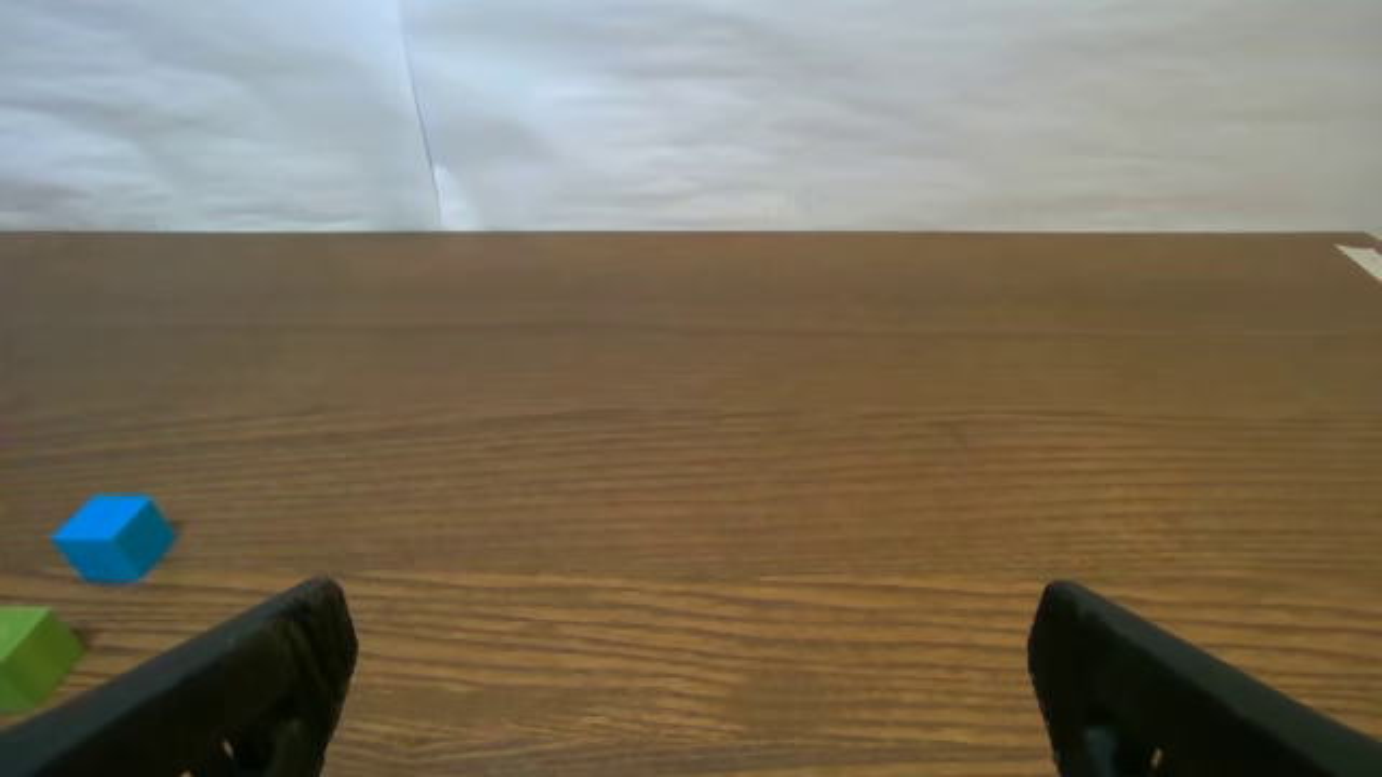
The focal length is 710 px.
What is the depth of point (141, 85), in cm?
55.9
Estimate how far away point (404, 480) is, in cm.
35.9
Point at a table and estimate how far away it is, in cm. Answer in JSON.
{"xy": [754, 370], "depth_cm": 43.6}
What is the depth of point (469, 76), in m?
0.544
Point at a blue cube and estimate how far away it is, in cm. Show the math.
Pixel: (113, 538)
Endpoints: (82, 504), (149, 571)
Span in the image = sqrt((149 - 82)**2 + (571 - 504)**2) = 95 px
Physical span ~ 4.1 cm
Distance = focal length * physical span / span in the image = 710 * 4.1 / 95 = 30.6 cm
